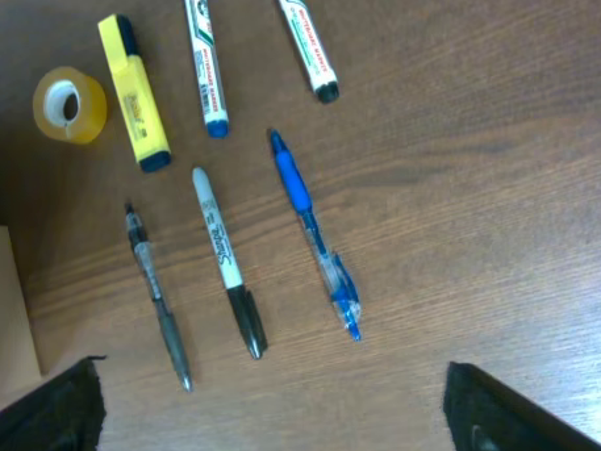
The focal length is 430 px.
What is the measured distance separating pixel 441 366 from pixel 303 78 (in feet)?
0.67

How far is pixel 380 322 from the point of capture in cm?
27.2

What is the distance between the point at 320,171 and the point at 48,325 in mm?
256

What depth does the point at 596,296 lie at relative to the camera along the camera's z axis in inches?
9.56

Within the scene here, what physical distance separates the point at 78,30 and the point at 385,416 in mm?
365

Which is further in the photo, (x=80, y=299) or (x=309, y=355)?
(x=80, y=299)

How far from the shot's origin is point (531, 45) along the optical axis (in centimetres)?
25.0

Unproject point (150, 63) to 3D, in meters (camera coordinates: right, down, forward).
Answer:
(-0.113, -0.121, 0.313)

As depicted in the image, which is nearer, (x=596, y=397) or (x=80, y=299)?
(x=596, y=397)

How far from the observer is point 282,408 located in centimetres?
28.8

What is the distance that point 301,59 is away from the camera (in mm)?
284

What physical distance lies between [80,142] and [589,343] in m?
0.37

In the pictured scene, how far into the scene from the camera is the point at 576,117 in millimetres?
245

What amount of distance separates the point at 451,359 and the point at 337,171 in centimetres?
13.5

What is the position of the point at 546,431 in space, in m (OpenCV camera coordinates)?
(0.037, 0.031, 0.065)

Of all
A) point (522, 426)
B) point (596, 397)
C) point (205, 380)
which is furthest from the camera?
point (205, 380)

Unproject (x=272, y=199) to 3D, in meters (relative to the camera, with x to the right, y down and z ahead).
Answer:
(-0.019, -0.018, 0.289)

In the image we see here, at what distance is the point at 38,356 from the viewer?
34.0cm

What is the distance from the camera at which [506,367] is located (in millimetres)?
254

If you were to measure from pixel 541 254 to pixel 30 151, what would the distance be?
382mm

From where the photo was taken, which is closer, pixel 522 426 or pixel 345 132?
pixel 522 426

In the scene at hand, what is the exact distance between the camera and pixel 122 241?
32.0cm

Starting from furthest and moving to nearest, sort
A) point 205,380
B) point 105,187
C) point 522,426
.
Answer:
point 105,187 → point 205,380 → point 522,426
